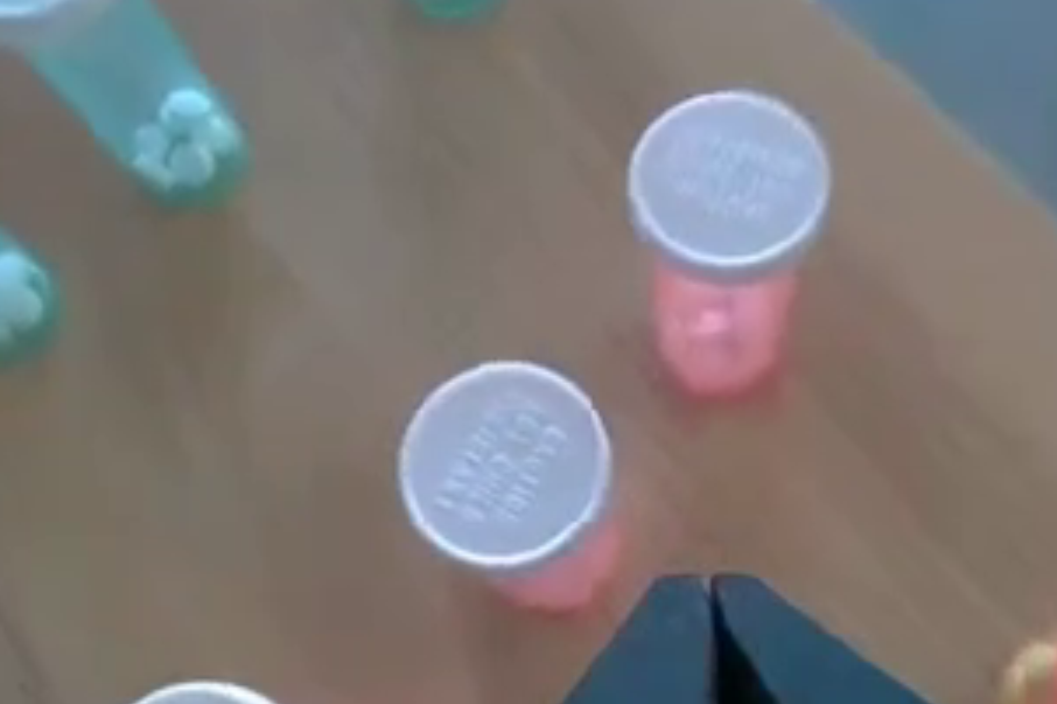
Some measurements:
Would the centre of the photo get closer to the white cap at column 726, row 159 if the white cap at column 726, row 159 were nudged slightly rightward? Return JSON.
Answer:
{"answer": "no"}
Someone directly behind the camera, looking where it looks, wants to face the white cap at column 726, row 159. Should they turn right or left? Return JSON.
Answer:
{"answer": "right"}
